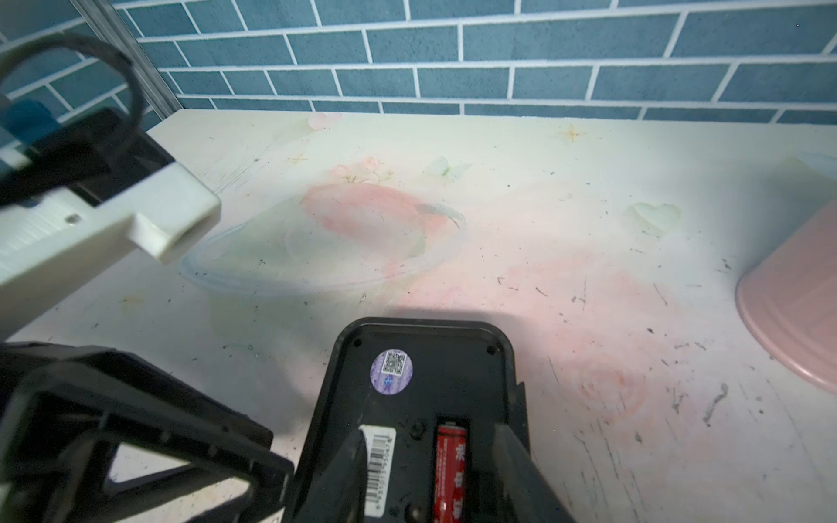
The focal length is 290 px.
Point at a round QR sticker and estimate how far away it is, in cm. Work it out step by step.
Location: (392, 369)
Opposite edges: (370, 371), (412, 371)
Size in pixels = 412 - 370 = 42 px
Real size ~ 2.3 cm
Depth = focal length * real size / size in pixels = 290 * 2.3 / 42 = 15.9 cm
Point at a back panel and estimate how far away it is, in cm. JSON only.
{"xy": [420, 384], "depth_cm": 15.3}
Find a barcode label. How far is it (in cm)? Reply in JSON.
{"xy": [378, 466], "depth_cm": 13.1}
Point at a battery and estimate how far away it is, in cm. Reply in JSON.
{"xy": [450, 475], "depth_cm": 12.8}
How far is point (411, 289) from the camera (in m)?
0.233
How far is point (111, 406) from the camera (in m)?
0.084
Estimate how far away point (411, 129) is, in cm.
39.3
